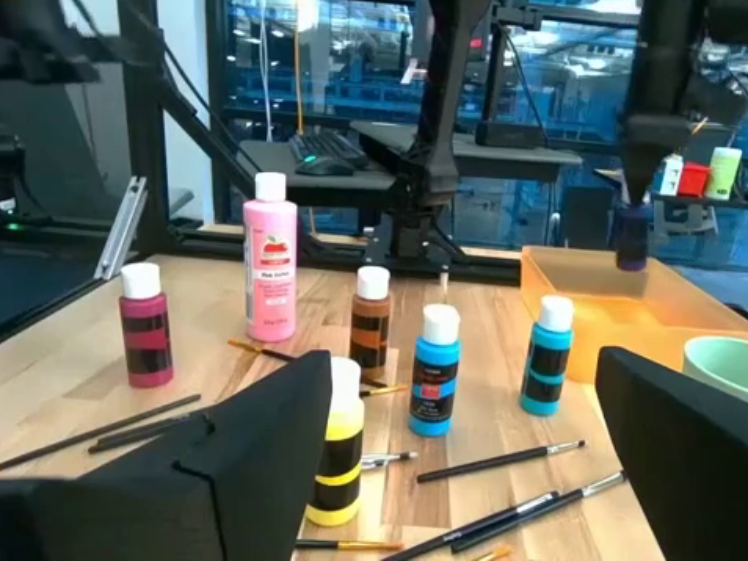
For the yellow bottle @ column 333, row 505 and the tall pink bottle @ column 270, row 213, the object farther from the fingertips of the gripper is the tall pink bottle.
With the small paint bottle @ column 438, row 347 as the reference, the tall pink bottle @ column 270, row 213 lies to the left in the picture.
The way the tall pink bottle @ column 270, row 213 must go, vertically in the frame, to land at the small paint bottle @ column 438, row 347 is down.
